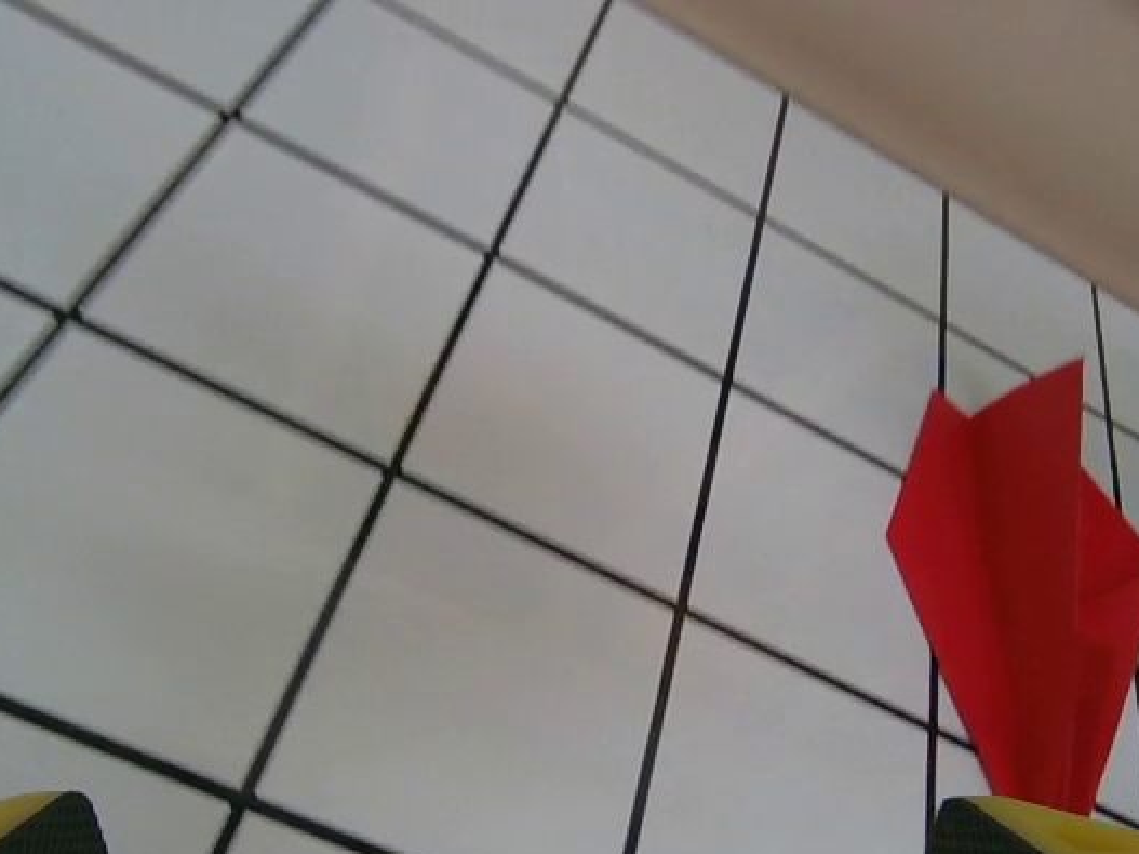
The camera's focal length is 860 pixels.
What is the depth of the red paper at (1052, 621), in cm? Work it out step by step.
Actual size ~ 14.0 cm
Edge pixels: (971, 417), (1105, 755)
Size in pixels = sqrt((1105 - 971)**2 + (755 - 417)**2) = 364 px
Depth = focal length * actual size / size in pixels = 860 * 14.0 / 364 = 33.1 cm
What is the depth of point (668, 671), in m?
0.258
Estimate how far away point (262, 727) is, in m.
0.209
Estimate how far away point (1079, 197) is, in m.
0.457
